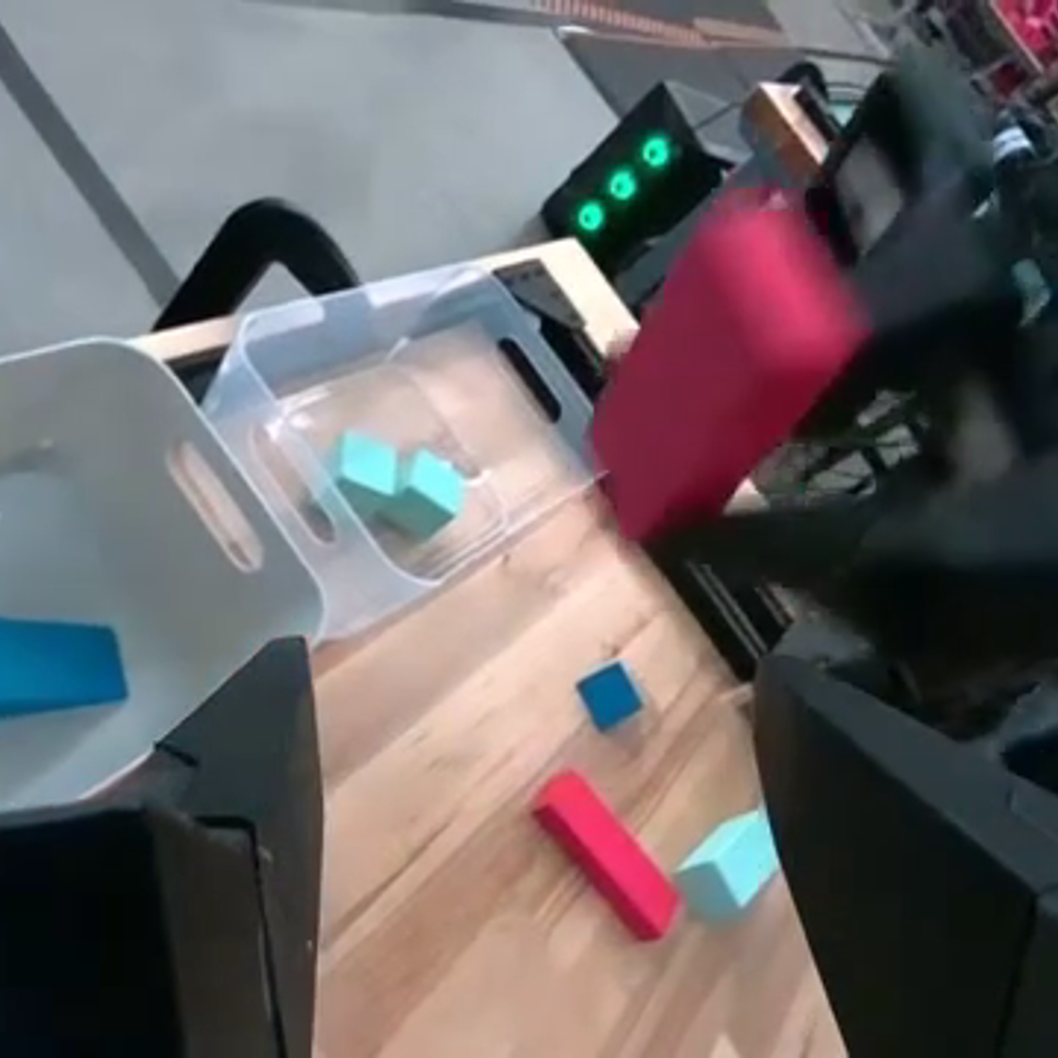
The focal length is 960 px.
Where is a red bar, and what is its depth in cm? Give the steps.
Location: (577, 821)
Endpoints: (547, 782), (668, 927)
Size in pixels = sqrt((668 - 547)^2 + (927 - 782)^2) = 189 px
True size ≈ 9.5 cm
Depth = focal length * true size / size in pixels = 960 * 9.5 / 189 = 48.3 cm
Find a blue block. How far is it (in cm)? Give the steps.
Location: (30, 665)
Endpoints: (28, 620), (42, 710)
Size in pixels = sqrt((42 - 28)^2 + (710 - 620)^2) = 91 px
True size ≈ 3.3 cm
Depth = focal length * true size / size in pixels = 960 * 3.3 / 91 = 34.8 cm
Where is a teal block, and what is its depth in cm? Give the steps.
Location: (730, 868)
Endpoints: (705, 840), (757, 892)
Size in pixels = sqrt((757 - 705)^2 + (892 - 840)^2) = 74 px
True size ≈ 3.7 cm
Depth = focal length * true size / size in pixels = 960 * 3.7 / 74 = 48.0 cm
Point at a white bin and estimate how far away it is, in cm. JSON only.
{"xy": [16, 486], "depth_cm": 37.6}
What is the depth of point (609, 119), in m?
3.200
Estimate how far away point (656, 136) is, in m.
2.072
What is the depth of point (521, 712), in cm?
49.9
